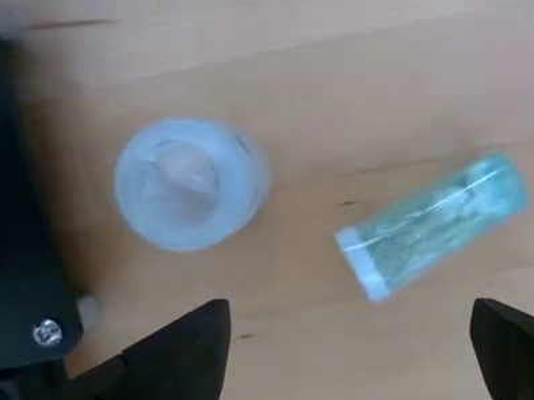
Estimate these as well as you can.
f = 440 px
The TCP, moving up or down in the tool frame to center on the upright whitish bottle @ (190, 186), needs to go 0.03 metres up.
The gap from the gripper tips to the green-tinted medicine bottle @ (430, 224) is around 0.06 metres.
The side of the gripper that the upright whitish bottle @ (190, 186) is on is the left.
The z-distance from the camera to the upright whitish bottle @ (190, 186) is 0.10 metres.
